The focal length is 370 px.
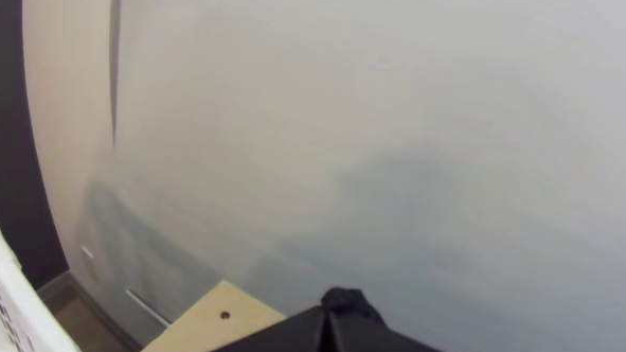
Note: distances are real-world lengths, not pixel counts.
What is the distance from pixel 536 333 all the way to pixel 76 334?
4.479 feet

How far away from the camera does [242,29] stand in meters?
0.346

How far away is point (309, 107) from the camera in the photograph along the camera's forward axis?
33.6 cm

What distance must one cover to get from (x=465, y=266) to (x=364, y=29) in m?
0.224

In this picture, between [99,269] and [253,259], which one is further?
[99,269]

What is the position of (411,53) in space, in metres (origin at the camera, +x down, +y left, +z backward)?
(-0.098, -0.076, -0.271)

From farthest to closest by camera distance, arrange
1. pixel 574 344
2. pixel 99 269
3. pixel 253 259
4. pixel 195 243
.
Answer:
pixel 99 269, pixel 195 243, pixel 253 259, pixel 574 344

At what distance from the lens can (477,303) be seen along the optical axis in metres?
0.307

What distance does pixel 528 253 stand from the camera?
0.879 ft

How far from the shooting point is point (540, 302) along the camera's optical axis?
0.271 m

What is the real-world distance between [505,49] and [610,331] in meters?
0.275

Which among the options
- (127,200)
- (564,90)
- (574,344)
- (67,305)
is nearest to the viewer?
(564,90)

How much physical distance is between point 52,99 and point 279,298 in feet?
2.356

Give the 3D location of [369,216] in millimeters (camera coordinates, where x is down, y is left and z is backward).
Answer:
(38, -53, -339)

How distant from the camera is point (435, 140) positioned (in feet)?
0.931

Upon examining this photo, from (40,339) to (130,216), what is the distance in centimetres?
44.5

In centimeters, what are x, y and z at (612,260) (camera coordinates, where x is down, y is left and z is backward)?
(6.2, -25.2, -22.5)

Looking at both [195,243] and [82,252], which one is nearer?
[195,243]

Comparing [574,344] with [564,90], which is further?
[574,344]

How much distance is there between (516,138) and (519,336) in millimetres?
196

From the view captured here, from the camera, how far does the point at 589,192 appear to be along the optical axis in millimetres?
225

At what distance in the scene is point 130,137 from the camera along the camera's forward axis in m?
0.517

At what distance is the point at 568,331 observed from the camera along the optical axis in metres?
0.262
